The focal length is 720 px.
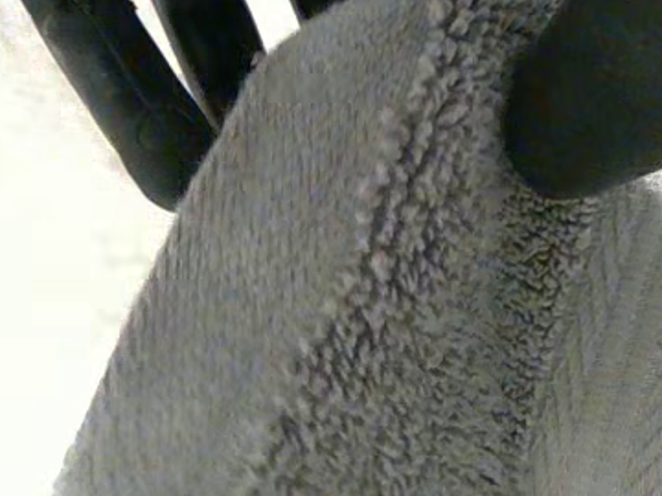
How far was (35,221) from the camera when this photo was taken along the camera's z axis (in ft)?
1.905

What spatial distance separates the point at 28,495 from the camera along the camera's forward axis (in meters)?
0.443

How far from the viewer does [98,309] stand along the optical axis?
612 millimetres

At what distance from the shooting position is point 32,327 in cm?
58.9

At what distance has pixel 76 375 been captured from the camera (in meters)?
0.573

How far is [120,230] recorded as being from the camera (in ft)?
2.007

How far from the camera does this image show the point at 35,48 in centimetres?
56.5

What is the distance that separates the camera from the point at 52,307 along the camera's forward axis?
595mm

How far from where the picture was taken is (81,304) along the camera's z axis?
1.985ft
